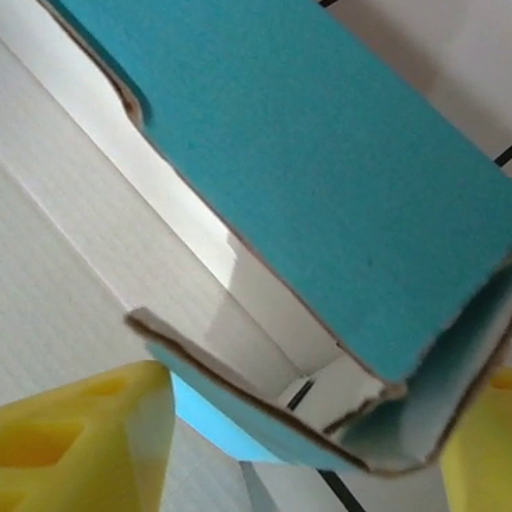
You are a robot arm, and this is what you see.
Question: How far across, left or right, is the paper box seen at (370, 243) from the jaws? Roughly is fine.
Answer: right: 1 cm

